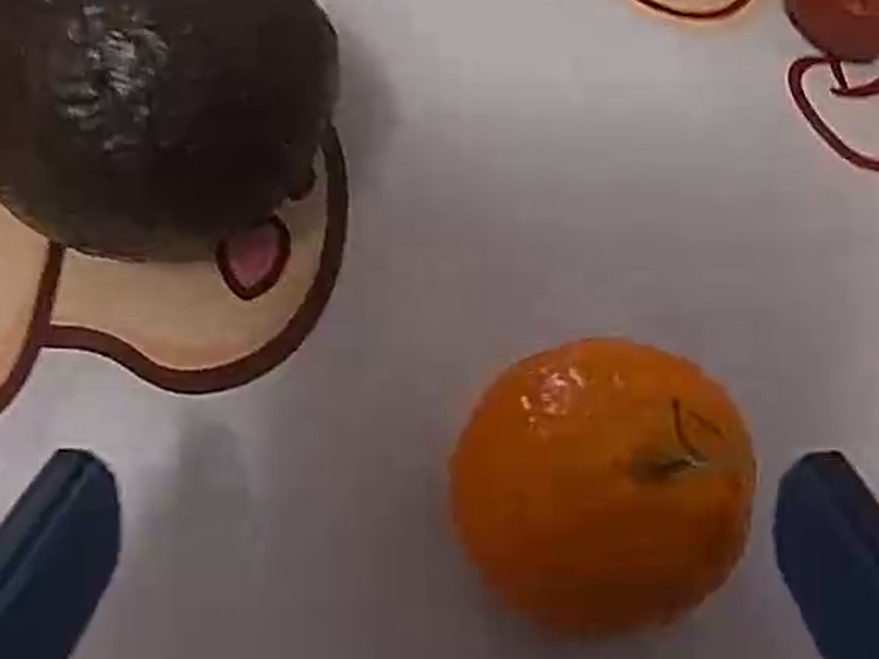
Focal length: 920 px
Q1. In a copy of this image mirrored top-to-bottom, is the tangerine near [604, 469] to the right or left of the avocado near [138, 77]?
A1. Right.

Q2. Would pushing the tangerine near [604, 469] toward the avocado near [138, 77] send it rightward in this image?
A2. No.

